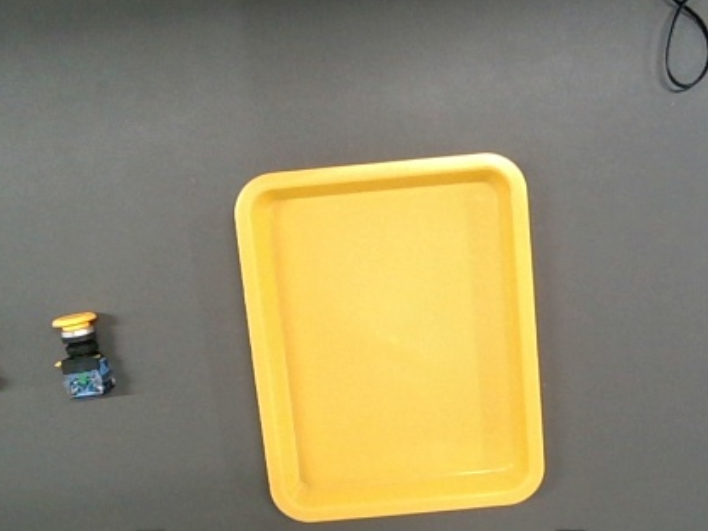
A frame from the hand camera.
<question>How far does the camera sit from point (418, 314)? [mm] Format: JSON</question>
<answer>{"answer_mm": 632}</answer>
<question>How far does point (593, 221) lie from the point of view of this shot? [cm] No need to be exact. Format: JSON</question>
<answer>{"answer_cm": 62}</answer>
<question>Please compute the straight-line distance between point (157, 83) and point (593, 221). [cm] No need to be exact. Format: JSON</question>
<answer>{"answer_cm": 43}</answer>
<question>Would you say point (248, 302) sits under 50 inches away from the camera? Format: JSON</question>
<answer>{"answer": true}</answer>
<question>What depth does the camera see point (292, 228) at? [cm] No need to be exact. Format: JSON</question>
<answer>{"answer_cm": 63}</answer>
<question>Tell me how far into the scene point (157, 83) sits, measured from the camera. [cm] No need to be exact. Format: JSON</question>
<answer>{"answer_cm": 64}</answer>
